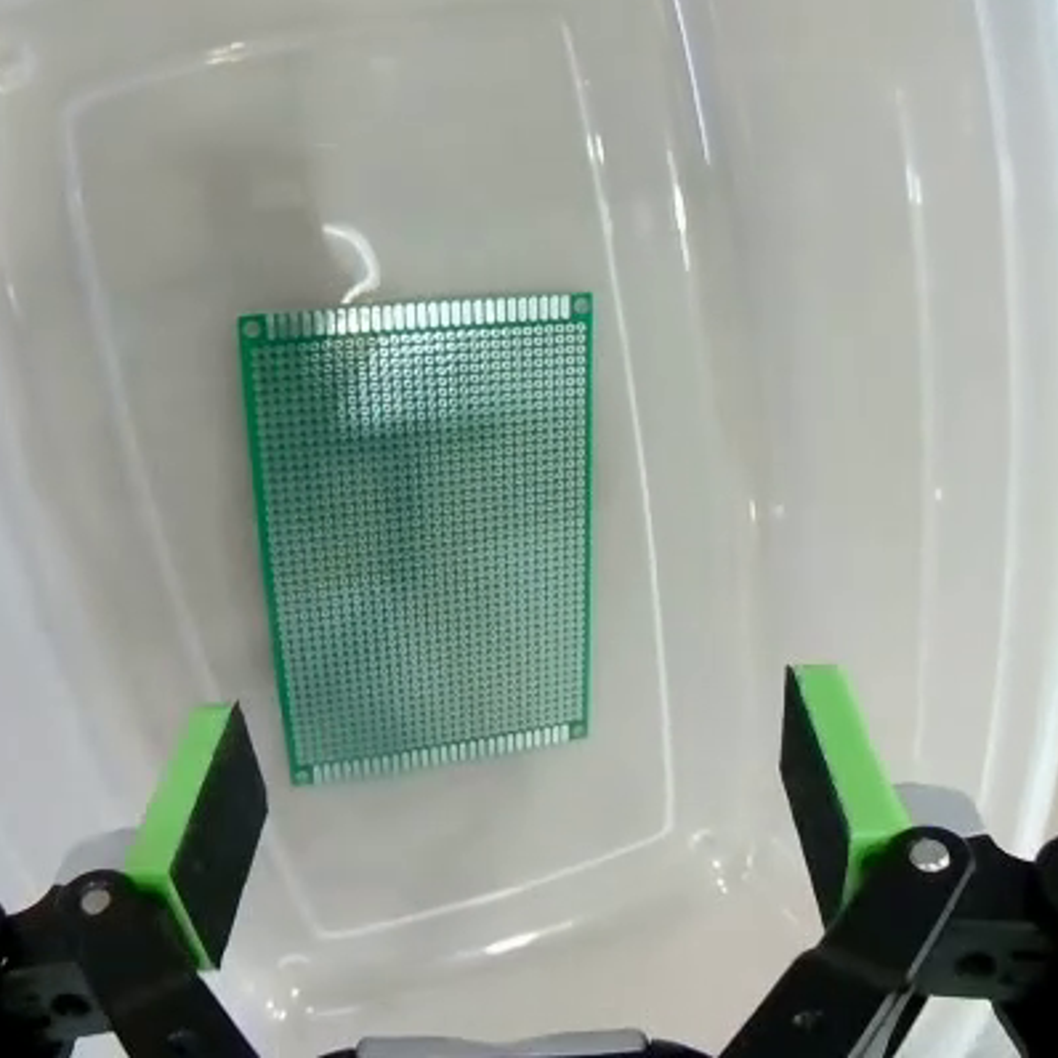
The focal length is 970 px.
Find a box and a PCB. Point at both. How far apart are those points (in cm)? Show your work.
Box: at (1019, 317), depth ≈ 15.3 cm
PCB: at (416, 532), depth ≈ 23.0 cm
Difference across the image ≈ 12.0 cm
Depth difference = 23.0 - 15.3 = 7.7 cm
Straight-line distance = sqrt(difference across the image^2 + depth difference^2) = sqrt(12.0^2 + 7.7^2) = 14.3 cm
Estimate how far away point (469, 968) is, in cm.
27.3
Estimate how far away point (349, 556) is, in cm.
22.8
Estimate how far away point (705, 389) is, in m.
0.240
